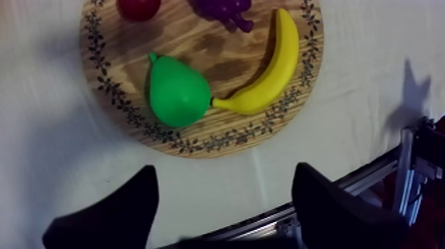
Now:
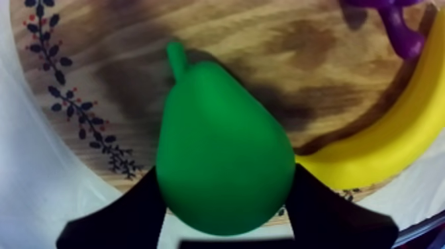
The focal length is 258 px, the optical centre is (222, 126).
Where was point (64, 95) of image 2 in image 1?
[105, 80]
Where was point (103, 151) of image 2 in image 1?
[124, 111]
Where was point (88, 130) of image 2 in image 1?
[116, 99]
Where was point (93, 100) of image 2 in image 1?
[120, 82]
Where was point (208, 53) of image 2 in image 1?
[170, 55]
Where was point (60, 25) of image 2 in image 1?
[105, 47]
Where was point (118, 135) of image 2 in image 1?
[132, 99]
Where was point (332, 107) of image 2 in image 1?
[234, 72]
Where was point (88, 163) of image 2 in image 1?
[115, 119]
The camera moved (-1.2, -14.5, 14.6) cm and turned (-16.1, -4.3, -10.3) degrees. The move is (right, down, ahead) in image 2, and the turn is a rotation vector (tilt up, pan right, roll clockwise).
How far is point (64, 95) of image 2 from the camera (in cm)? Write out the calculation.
Match in image 1: (105, 80)
Lens distortion: too large to triangulate
Estimated depth ≈ 13.3 cm
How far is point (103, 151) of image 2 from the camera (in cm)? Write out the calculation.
Match in image 1: (124, 111)
Lens distortion: too large to triangulate
Estimated depth ≈ 15.9 cm
